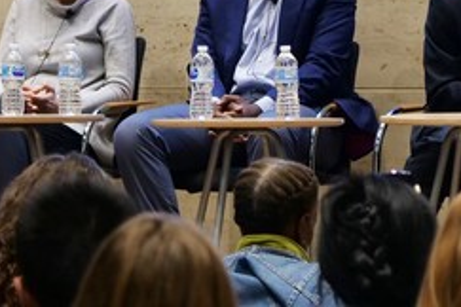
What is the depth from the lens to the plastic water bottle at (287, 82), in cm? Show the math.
Opposite edges: (285, 44), (288, 119)
Real span parallel to the image plane ≈ 25.0 cm
Span in the image = sqrt((288 - 285)^2 + (119 - 44)^2) = 75 px
Focal length ≈ 2770 px
Distance from the camera = focal length * real span / span in the image = 2770 * 25.0 / 75 = 923.3 cm
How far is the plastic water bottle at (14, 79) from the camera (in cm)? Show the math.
Opposite edges: (13, 43), (12, 115)
Real span parallel to the image plane ≈ 25.1 cm
Span in the image = sqrt((13 - 12)^2 + (115 - 43)^2) = 72 px
Distance from the camera = focal length * real span / span in the image = 2770 * 25.1 / 72 = 965.7 cm
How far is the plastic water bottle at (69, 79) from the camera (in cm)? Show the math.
Opposite edges: (70, 43), (69, 115)
Real span parallel to the image plane ≈ 25.3 cm
Span in the image = sqrt((70 - 69)^2 + (115 - 43)^2) = 72 px
Distance from the camera = focal length * real span / span in the image = 2770 * 25.3 / 72 = 973.3 cm
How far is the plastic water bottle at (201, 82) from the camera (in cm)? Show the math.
Opposite edges: (202, 44), (201, 119)
Real span parallel to the image plane ≈ 25.3 cm
Span in the image = sqrt((202 - 201)^2 + (119 - 44)^2) = 75 px
Distance from the camera = focal length * real span / span in the image = 2770 * 25.3 / 75 = 934.4 cm
